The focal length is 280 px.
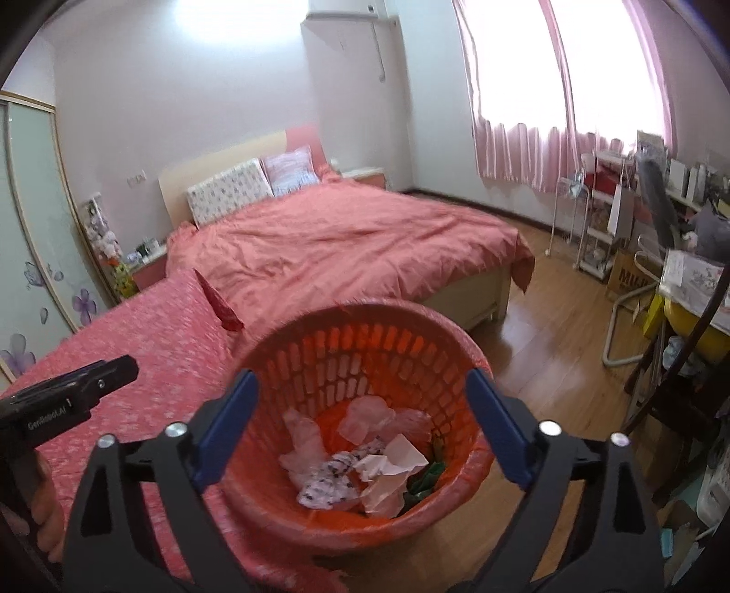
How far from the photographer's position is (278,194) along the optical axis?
2.10 meters

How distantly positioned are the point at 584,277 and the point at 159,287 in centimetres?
208.9

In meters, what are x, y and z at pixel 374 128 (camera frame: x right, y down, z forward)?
(0.118, -1.817, 2.607)

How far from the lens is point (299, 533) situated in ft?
0.46

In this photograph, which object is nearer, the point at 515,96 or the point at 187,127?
the point at 515,96

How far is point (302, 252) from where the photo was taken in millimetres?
1118

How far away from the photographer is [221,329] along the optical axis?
572 mm

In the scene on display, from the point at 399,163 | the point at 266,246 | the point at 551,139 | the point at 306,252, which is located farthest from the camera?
the point at 399,163

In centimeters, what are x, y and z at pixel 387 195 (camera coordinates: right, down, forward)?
(14.2, -63.2, 163.2)

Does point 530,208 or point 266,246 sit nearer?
point 266,246

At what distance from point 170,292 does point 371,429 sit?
442 mm

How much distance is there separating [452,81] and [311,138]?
1470 millimetres

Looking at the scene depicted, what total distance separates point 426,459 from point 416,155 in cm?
318.7

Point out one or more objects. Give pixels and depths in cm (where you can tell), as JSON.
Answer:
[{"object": "cluttered shelf rack", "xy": [602, 219]}, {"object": "round orange-red basket", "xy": [374, 347], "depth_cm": 37.0}, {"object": "trash", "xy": [365, 461], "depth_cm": 30.9}, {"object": "big bed", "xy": [347, 247], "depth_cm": 108.5}, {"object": "small red wrapper", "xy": [224, 306], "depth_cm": 60.9}]

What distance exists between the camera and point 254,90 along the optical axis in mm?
1846

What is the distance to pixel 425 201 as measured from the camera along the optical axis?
1.42 m

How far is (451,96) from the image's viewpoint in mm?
2069

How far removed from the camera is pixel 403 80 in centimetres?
241.6
